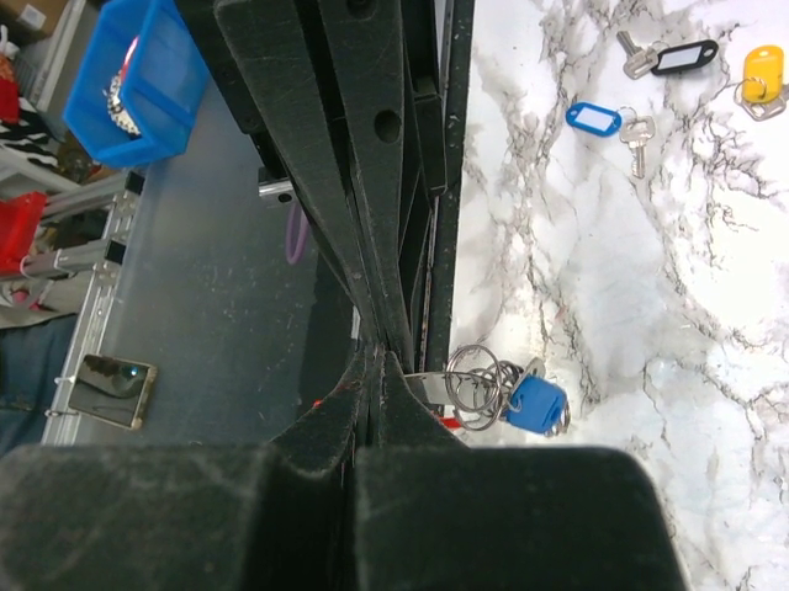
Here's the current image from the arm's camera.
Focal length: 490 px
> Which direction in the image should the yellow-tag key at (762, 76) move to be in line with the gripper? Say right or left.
left
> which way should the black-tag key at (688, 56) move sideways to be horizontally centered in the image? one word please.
left
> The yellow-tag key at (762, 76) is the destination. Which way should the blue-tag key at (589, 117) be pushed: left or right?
right
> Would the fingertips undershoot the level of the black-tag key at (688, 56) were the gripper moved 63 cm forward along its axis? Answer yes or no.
No
